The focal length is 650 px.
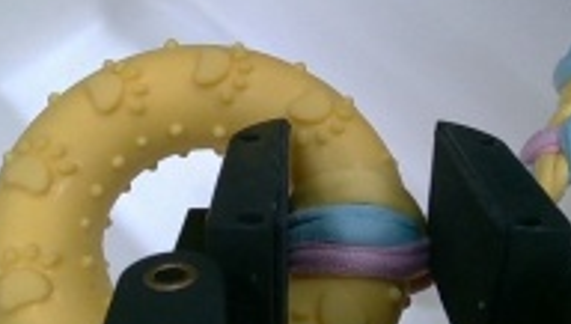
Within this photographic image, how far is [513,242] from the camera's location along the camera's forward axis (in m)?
0.07

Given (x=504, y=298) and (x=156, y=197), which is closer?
(x=504, y=298)

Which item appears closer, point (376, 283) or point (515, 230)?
point (515, 230)

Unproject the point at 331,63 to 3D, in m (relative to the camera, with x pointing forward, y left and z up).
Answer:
(0.315, -0.023, 0.048)

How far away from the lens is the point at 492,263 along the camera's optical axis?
75mm

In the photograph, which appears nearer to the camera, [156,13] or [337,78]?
[337,78]

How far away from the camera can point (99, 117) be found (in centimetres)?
10.4

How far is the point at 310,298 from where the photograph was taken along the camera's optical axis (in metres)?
0.09

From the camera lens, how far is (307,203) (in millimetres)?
100

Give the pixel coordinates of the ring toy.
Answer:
[171,230]

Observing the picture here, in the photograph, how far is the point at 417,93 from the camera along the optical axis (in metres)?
0.28

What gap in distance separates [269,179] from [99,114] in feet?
0.12

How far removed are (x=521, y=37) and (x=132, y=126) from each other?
0.17 meters

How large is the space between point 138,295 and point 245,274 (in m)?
0.01

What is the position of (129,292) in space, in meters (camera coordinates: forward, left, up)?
(0.068, 0.016, -0.014)

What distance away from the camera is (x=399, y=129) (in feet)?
1.01

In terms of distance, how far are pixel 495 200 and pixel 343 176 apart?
0.093ft

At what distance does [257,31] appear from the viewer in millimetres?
339
